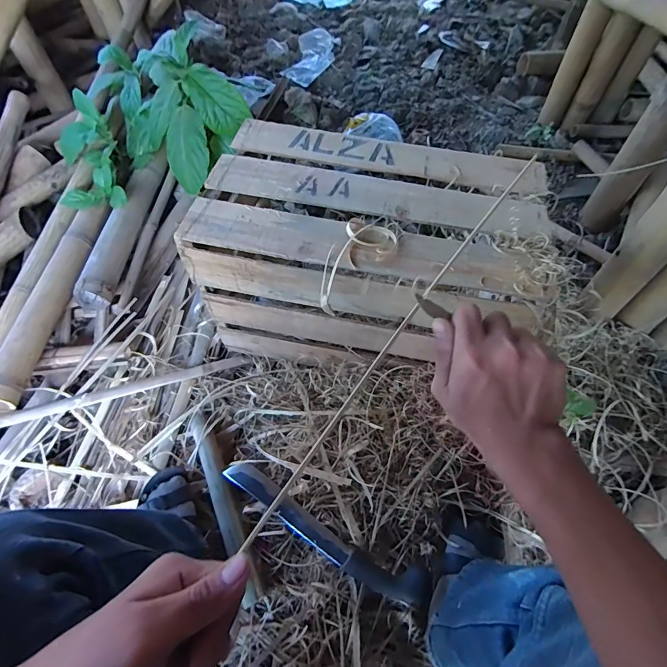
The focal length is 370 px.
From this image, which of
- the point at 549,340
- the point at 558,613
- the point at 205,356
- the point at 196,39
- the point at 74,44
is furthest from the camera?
the point at 196,39

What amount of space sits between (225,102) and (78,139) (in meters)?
0.423

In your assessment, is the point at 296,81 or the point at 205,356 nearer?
the point at 205,356

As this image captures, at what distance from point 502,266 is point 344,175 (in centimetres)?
31.6

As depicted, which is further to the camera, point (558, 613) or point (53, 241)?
point (53, 241)

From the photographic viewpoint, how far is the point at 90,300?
827mm

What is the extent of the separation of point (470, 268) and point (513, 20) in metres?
1.986

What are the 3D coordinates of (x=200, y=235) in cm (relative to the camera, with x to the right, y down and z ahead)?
(-21.3, -15.7, 59.8)

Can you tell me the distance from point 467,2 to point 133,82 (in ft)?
5.929

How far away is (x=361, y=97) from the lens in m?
1.462

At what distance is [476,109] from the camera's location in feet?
4.690

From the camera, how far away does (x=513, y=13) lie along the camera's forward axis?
1.823m

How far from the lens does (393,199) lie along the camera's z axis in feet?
2.093

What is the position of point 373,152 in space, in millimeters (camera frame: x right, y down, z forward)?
(77, -345, 712)

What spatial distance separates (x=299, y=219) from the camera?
2.021 ft

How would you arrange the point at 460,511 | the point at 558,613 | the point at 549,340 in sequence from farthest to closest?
1. the point at 460,511
2. the point at 549,340
3. the point at 558,613

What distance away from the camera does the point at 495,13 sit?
1.828 m

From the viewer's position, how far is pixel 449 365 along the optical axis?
0.289 metres

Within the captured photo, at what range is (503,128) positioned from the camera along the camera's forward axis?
1.349m

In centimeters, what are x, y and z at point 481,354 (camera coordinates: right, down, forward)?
(10.8, 1.6, 27.1)

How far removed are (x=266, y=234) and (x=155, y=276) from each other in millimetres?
561

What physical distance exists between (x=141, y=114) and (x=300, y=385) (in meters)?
0.893

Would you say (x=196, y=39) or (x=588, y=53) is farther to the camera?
(x=196, y=39)
